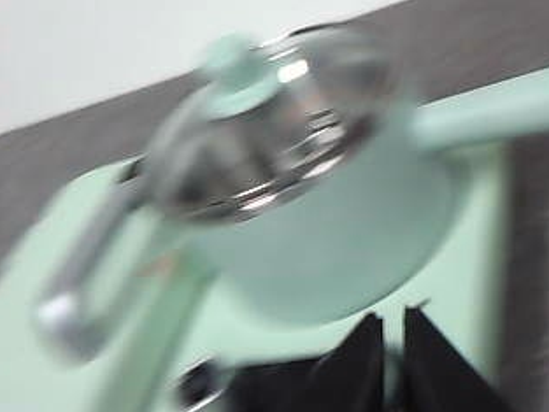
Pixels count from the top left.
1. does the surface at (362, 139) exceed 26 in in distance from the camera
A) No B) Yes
A)
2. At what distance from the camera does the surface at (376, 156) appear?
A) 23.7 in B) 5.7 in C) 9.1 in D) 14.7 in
D)
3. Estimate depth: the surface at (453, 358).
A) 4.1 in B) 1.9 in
A)
